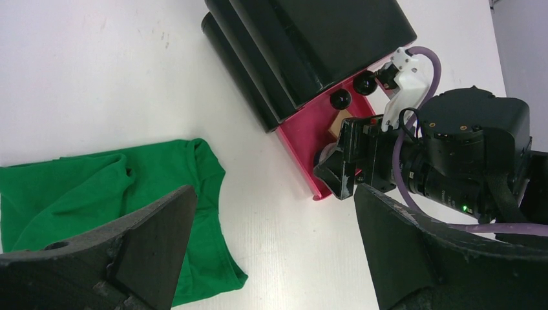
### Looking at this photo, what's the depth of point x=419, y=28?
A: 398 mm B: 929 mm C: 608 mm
C

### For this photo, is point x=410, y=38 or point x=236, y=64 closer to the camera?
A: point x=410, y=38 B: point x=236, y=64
A

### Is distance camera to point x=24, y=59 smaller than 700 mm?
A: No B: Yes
B

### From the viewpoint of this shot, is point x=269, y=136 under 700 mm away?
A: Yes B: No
A

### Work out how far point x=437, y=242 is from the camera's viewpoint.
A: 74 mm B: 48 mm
A

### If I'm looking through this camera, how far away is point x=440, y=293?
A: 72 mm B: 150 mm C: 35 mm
A

